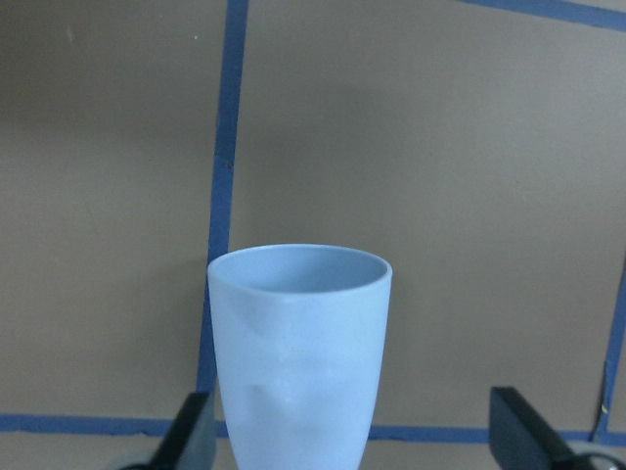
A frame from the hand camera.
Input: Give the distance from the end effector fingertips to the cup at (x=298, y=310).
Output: about 3.6 cm
